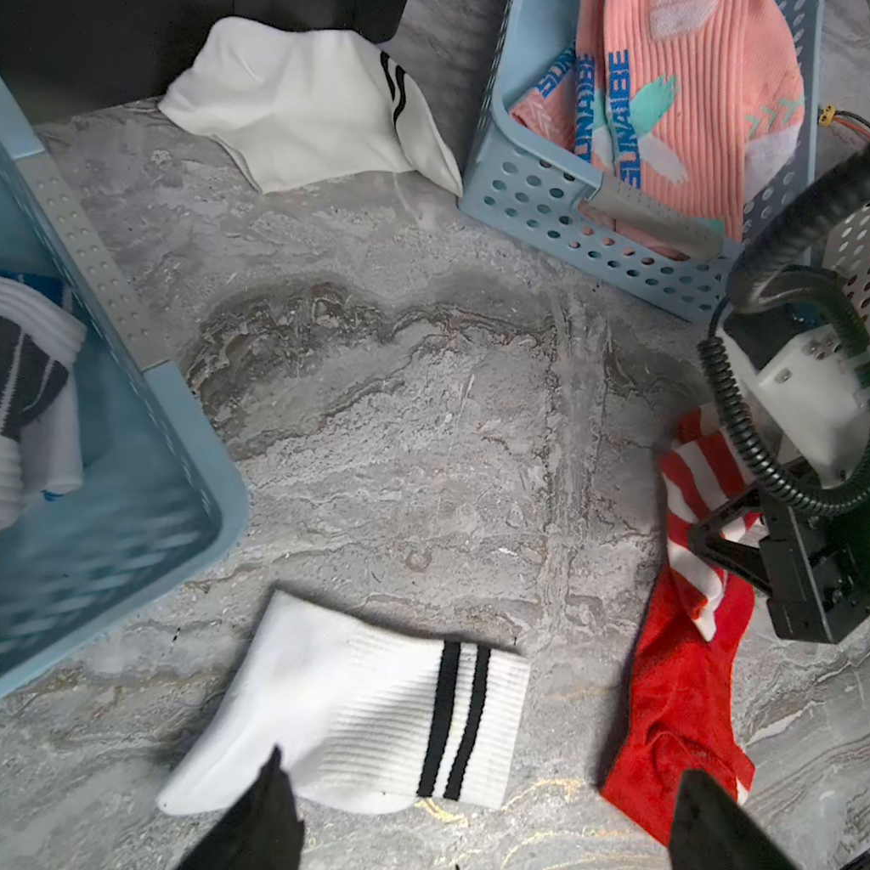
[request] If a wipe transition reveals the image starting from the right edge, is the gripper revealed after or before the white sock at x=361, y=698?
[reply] Before.
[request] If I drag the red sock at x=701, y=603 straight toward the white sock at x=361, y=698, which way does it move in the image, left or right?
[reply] Left.
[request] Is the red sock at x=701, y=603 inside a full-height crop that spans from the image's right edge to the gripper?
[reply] Yes.
